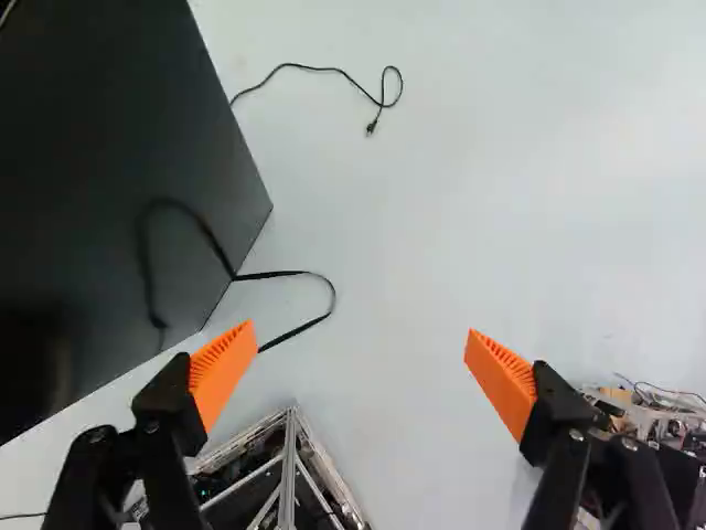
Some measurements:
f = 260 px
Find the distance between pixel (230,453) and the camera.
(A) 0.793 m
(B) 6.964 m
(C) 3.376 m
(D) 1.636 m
A
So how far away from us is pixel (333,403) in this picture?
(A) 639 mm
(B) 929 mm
B
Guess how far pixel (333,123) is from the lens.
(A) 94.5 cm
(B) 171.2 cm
A
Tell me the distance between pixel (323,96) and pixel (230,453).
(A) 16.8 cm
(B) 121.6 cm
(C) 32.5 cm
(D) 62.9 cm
B
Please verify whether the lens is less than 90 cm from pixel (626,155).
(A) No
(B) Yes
A
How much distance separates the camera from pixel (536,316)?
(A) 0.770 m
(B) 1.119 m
B
